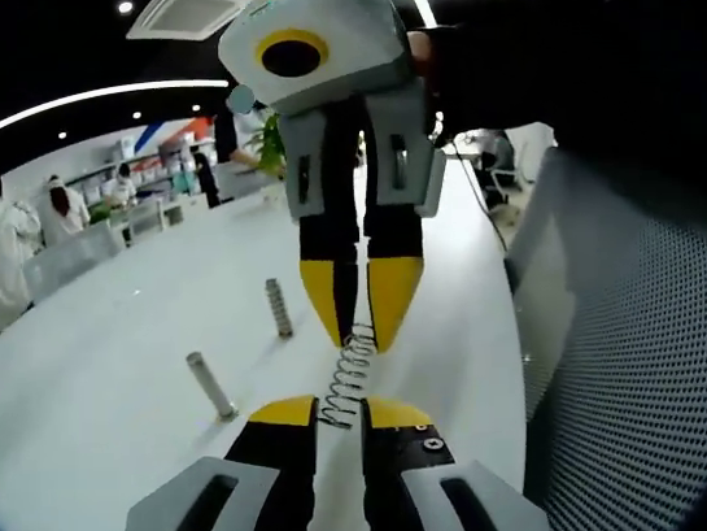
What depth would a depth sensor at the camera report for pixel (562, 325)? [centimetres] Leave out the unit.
17.6
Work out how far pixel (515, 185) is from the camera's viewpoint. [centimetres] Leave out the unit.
331.1
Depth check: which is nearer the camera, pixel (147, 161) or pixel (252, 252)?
pixel (252, 252)
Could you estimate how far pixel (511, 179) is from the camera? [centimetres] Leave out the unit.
317.4
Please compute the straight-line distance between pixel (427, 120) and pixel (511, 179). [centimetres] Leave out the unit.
389.4
